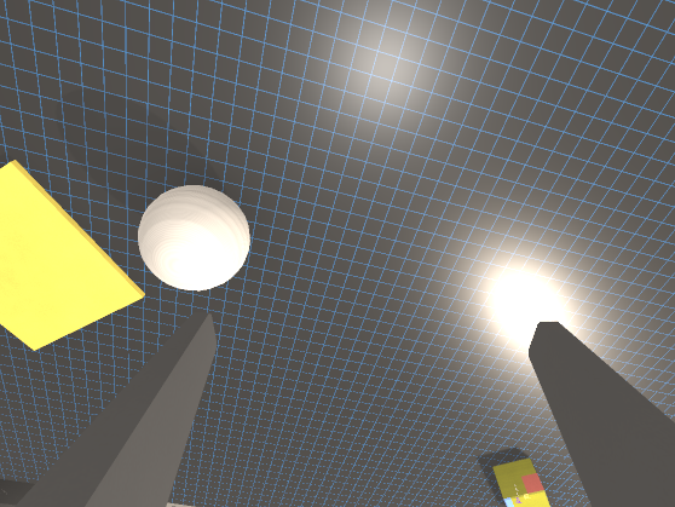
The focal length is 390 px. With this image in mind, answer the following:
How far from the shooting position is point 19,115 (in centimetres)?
17.3

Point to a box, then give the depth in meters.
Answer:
[526,499], 0.284 meters

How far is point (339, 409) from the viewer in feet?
0.897

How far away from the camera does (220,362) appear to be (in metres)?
0.250

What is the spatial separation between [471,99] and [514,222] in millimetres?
67

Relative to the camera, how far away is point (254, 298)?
224 mm

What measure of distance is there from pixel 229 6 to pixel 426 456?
0.314 metres

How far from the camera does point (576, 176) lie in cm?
18.6

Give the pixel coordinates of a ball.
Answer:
[194,237]

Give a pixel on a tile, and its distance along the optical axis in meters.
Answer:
(30,260), 0.208 meters

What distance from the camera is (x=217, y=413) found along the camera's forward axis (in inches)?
10.87

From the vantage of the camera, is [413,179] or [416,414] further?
[416,414]

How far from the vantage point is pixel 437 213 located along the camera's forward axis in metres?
0.196

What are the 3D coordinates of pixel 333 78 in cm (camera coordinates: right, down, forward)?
(-0.2, -7.4, 16.4)

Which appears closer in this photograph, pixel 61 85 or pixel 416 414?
pixel 61 85

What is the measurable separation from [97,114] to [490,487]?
375mm

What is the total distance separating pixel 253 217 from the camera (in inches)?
7.78

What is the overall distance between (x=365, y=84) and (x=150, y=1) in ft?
0.293

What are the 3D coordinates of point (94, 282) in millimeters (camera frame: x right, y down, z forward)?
(-133, 16, 215)
